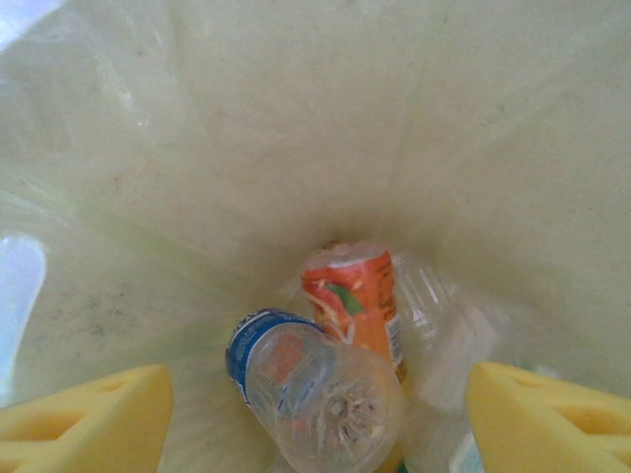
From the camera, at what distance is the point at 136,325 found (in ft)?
0.617

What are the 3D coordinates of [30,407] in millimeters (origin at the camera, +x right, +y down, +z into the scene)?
(-51, 31, 69)

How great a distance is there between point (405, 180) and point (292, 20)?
0.119 metres

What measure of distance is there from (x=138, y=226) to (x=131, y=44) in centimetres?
7.8

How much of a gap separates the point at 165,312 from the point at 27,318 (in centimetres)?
7.4

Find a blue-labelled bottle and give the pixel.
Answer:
(315,389)

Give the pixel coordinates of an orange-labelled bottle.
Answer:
[357, 296]

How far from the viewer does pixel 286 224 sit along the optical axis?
250 mm

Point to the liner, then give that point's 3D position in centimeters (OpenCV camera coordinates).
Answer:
[197, 148], at (-4.5, -3.6, 15.4)

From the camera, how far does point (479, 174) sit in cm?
19.2

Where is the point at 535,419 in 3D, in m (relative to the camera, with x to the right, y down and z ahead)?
(0.038, 0.031, 0.065)

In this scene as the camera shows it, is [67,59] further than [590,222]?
No

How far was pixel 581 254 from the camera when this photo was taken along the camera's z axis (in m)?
0.180

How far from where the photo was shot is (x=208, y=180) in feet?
0.569

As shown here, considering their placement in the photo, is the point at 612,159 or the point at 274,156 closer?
the point at 612,159

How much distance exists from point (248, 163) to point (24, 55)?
0.310 feet

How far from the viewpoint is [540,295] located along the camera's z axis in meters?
0.231

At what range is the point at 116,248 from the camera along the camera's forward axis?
163 mm

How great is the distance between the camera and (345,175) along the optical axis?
0.223 meters
